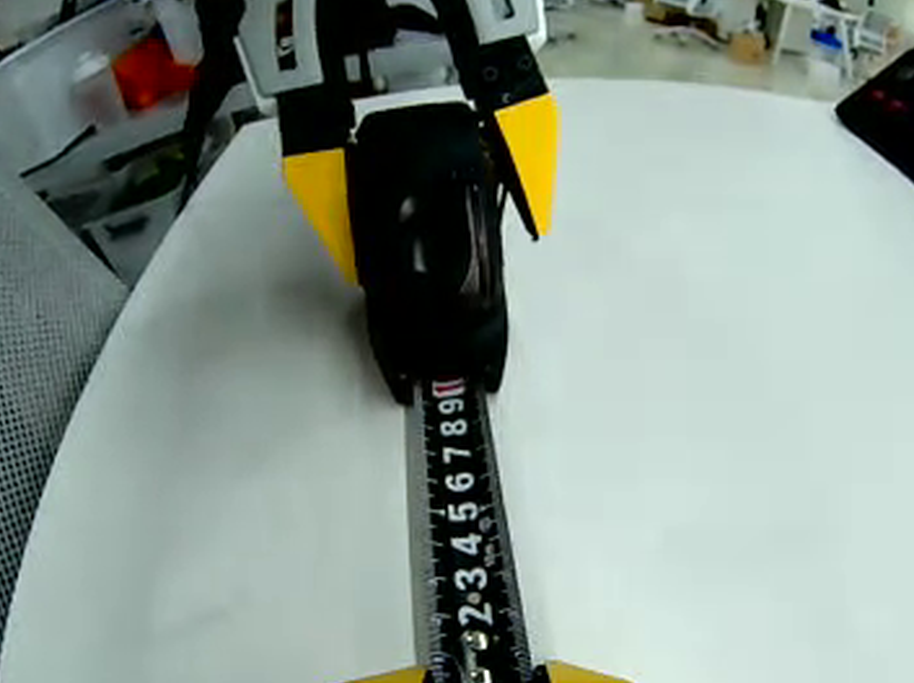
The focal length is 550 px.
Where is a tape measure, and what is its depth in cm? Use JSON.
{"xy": [475, 645], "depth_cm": 12.1}
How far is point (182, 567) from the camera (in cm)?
14.7
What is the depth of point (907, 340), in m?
0.202
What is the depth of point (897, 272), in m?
0.239
